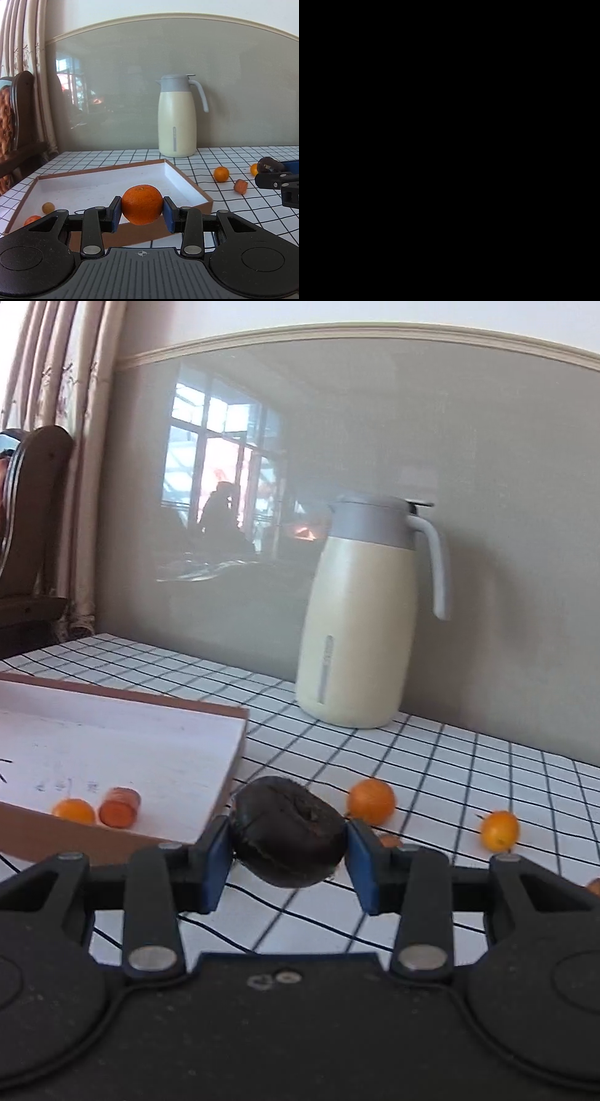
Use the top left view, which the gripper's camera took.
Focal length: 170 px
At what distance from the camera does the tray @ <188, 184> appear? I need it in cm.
32.1
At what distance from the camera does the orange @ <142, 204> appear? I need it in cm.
12.6
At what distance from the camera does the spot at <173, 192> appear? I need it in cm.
36.1
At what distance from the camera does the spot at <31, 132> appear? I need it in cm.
64.1
